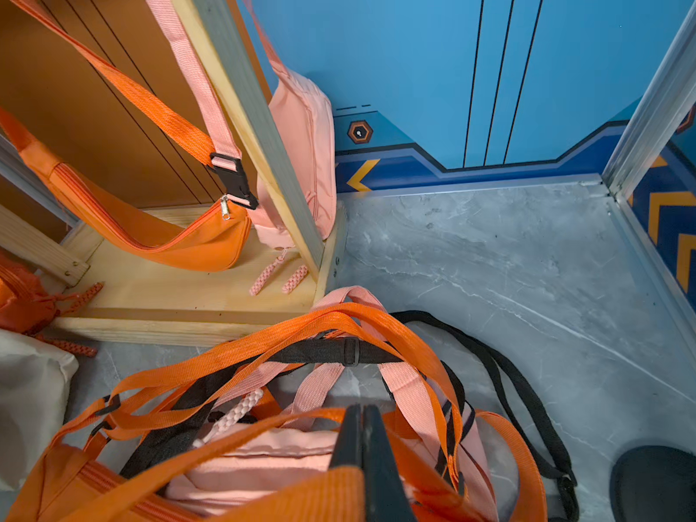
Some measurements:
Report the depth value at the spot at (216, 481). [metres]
The spot at (216, 481) sits about 0.277 m away.
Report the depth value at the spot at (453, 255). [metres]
The spot at (453, 255) sits about 0.466 m away.
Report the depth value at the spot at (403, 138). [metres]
The spot at (403, 138) sits about 0.522 m away.
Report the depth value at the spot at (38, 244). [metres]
The spot at (38, 244) sits about 0.550 m away.
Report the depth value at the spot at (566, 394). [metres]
The spot at (566, 394) sits about 0.330 m away.
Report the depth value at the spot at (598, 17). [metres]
The spot at (598, 17) sits about 0.358 m away.
